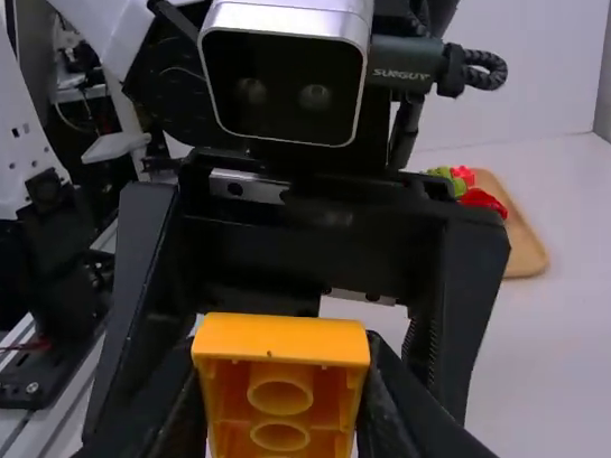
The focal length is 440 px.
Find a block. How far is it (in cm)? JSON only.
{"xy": [281, 340], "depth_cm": 8.0}
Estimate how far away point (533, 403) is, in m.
0.342
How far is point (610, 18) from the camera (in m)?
0.677
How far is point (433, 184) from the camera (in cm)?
15.7
